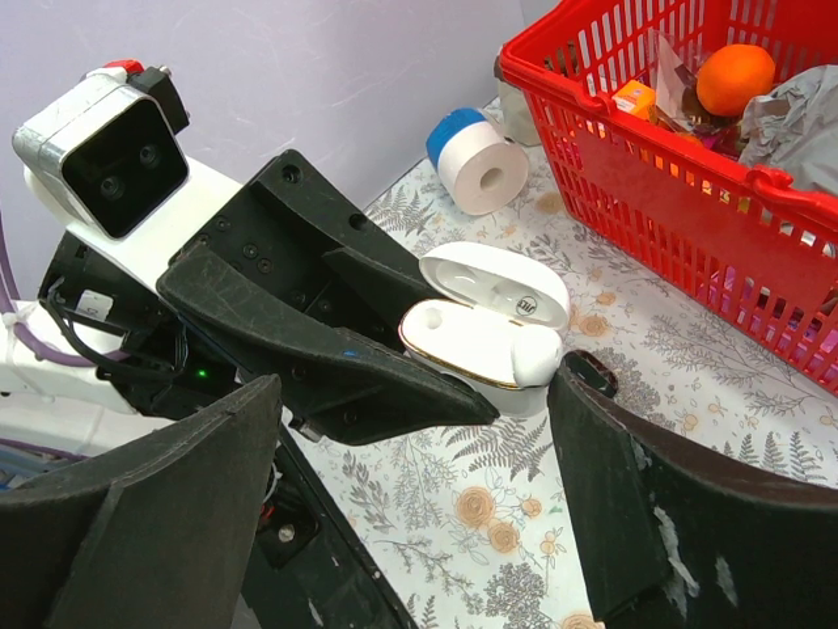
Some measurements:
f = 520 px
[request] Please tell me the depth of the charging case at pixel (502, 291) as seen from the camera.
A. 16.3 cm
B. 35.8 cm
[reply] A
[request] How much does the wrist need to advance for the fingertips to be even with the white earbud at pixel (537, 343)?
A. 2.5 cm
B. 1.2 cm
[reply] B
[request] does the gripper need to shift left to line up with the charging case at pixel (502, 291)
A. Yes
B. No
[reply] B
[request] Horizontal alignment with the white earbud at pixel (537, 343) requires moving which way, left or right?
A. left
B. right
[reply] B
